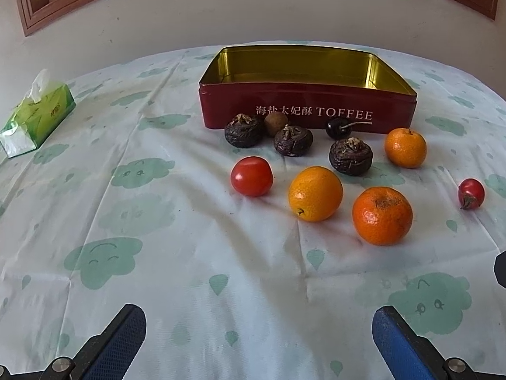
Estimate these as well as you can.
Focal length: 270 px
Locate the red tomato at (251,176) first; is the shiny dark cherry on its left or right side in the image? Answer: right
camera-relative depth of the red toffee tin at (308,106) versus the deeper orange mandarin: closer or farther? Answer: farther
Which way, right or left, should the deeper orange mandarin be shifted to be centred horizontally in the image? Answer: left
